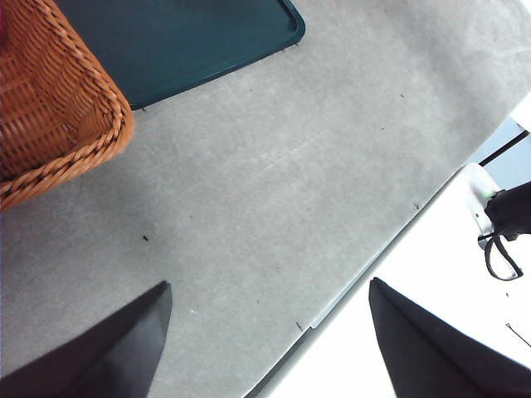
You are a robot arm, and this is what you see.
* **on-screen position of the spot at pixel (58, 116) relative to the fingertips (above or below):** Above.
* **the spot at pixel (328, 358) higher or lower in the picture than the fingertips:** Lower.
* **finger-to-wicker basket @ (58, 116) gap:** 27.1 cm.
